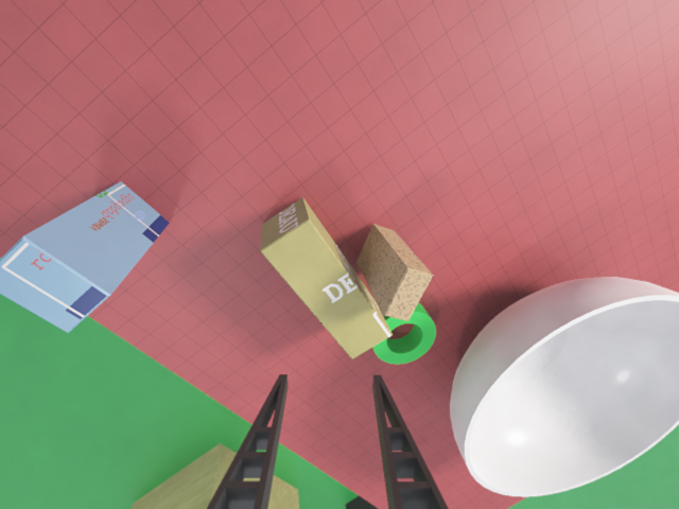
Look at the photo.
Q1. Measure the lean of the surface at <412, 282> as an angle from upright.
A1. 90 degrees

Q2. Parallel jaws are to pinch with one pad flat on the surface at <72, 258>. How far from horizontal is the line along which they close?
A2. 0 degrees

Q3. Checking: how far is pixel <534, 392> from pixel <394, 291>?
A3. 27 centimetres

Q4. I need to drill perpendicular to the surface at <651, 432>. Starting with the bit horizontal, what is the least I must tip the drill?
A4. 1 degree

